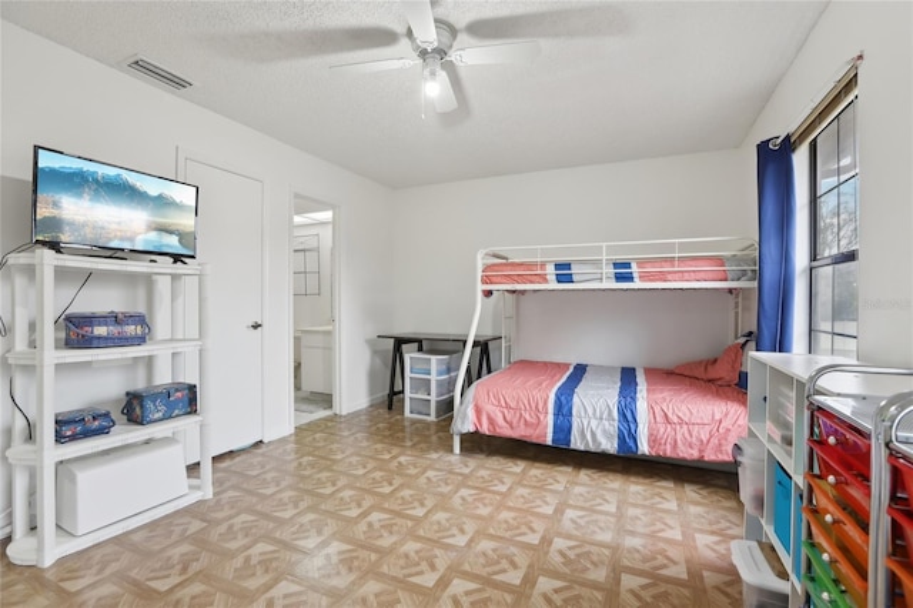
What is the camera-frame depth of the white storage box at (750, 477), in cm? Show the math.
Edge pixels: (749, 437), (749, 513)
True size parallel to the image plane ≈ 30.8 cm
Size in the image = 513 − 437 = 76 px
Focal length ≈ 420 px
Distance from the camera = focal length × true size / size in the image = 420 × 30.8 / 76 = 170.2 cm
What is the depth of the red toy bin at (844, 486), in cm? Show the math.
Edge pixels: (810, 443), (870, 503)
True size parallel to the image plane ≈ 19.3 cm
Size in the image = √((870 − 810)² + (503 − 443)²) = 85 px
Distance from the camera = focal length × true size / size in the image = 420 × 19.3 / 85 = 95.4 cm
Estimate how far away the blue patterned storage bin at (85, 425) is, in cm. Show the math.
Edge pixels: (54, 432), (113, 418)
True size parallel to the image plane ≈ 28.5 cm
Size in the image = √((113 − 54)² + (432 − 418)²) = 61 px
Distance from the camera = focal length × true size / size in the image = 420 × 28.5 / 61 = 196.2 cm
